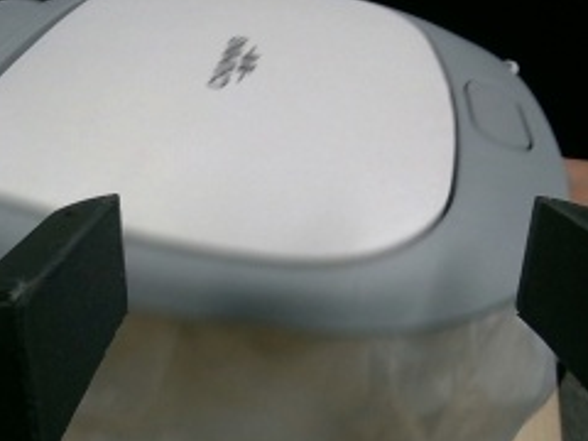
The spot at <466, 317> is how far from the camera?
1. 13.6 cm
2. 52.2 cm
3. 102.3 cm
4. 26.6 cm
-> 1
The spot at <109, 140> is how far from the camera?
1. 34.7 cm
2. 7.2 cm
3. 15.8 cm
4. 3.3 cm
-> 3
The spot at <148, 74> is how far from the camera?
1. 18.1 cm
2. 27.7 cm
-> 1
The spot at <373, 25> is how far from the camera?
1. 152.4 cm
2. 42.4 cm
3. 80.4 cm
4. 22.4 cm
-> 4
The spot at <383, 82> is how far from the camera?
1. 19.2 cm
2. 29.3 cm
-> 1
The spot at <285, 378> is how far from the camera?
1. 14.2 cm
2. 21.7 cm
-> 1
